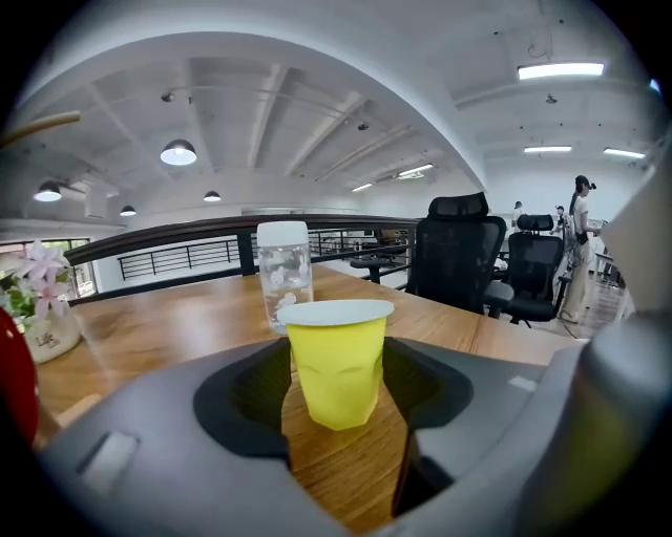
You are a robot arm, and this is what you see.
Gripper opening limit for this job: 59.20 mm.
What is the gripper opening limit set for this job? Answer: 59.20 mm
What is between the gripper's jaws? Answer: A yellow cup is between the gripper's jaws.
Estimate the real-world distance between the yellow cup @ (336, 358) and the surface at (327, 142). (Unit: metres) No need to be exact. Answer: 5.1
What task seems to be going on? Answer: Picking up or placing a cup
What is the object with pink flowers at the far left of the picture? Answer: A potted plant
